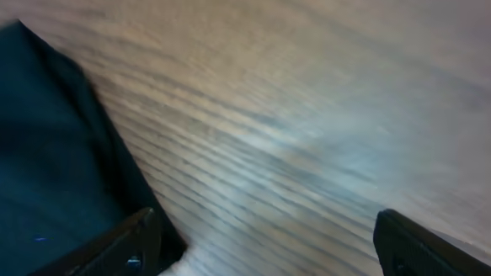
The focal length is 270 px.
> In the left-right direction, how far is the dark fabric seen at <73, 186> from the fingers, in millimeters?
144 millimeters left
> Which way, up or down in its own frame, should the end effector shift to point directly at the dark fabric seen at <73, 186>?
down
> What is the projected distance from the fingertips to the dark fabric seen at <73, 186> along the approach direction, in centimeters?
9.1 centimeters
